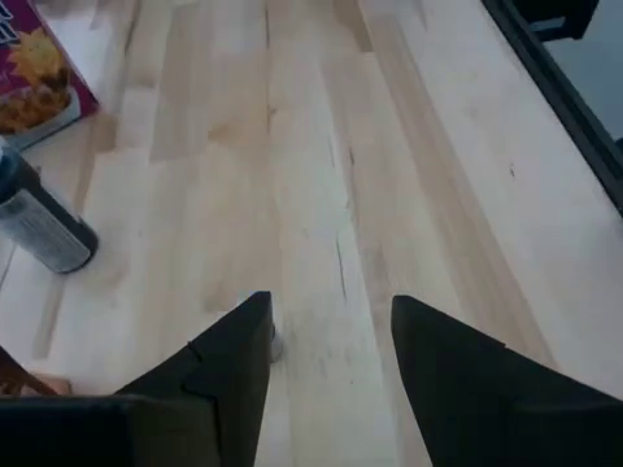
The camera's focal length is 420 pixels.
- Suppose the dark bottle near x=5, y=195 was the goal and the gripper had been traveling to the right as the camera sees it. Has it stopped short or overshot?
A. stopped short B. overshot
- B.
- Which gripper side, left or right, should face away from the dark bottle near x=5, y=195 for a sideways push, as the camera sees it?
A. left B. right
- B.
